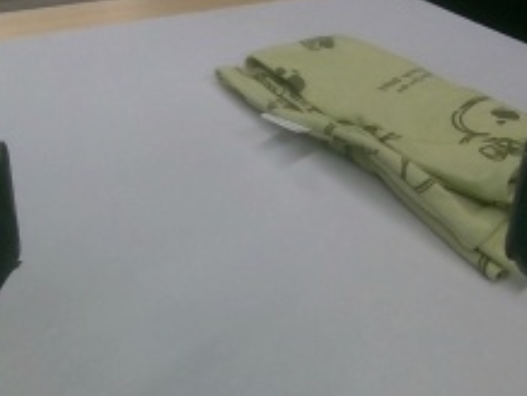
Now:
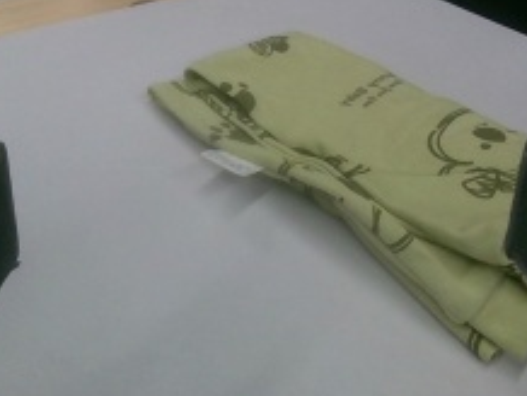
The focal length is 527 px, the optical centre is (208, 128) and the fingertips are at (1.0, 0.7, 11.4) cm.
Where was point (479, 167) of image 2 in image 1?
[495, 137]
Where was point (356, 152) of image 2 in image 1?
[389, 124]
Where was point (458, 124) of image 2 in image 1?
[478, 107]
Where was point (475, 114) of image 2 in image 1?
[493, 100]
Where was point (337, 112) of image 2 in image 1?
[374, 94]
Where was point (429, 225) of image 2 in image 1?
[449, 176]
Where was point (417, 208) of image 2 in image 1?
[439, 165]
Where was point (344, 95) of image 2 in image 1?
[381, 82]
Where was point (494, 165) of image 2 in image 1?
[507, 135]
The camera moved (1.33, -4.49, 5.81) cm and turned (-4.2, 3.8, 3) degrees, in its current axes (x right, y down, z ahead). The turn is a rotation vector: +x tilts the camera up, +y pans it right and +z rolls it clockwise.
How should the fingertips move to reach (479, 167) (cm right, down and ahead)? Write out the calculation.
Same point in image 1: (495, 137)
Lens distortion: small
Without the rotation = (495, 137) rotated by (4.2, -3.8, -3) degrees = (451, 85)
Disparity in y = 85 - 167 = -82 px
Pixels from centre = 85 - 128 = -43 px
Depth = (focal length * move down - pixels from centre * move ahead) / disparity = (527 * (-4.49) - (-43) * 5.81) / (-82) = (-2366.23 - (-249.83)) / (-82) = -2116.4 / (-82) = 25.8 cm
Right of the camera: about 13.4 cm
Down from the camera: about 2.0 cm
From the fingertips = (right, down, depth) - fingertips = (13.4, 2.0, 25.8) - (1.0, 0.7, 11.4) = (12.4, 1.3, 14.4) cm
If I closed now, would that point be between the fingertips? no
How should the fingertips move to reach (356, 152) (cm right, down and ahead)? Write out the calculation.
Same point in image 1: (389, 124)
Lens distortion: small
Without the rotation = (389, 124) rotated by (4.2, -3.8, -3) degrees = (350, 77)
Disparity in y = 77 - 152 = -75 px
Pixels from centre = 77 - 128 = -51 px
Depth = (focal length * move down - pixels from centre * move ahead) / disparity = (527 * (-4.49) - (-51) * 5.81) / (-75) = (-2366.23 - (-296.31)) / (-75) = -2069.92 / (-75) = 27.6 cm
Right of the camera = (x - centre x) * depth / focal length = (356 - 208) * 27.6 / 527 = 7.8 cm
Down from the camera = (y - centre y) * depth / focal length = (152 - 128) * 27.6 / 527 = 1.3 cm
From the fingertips = (right, down, depth) - fingertips = (7.8, 1.3, 27.6) - (1.0, 0.7, 11.4) = (6.8, 0.6, 16.2) cm
If I closed now, would that point be between the fingertips? no
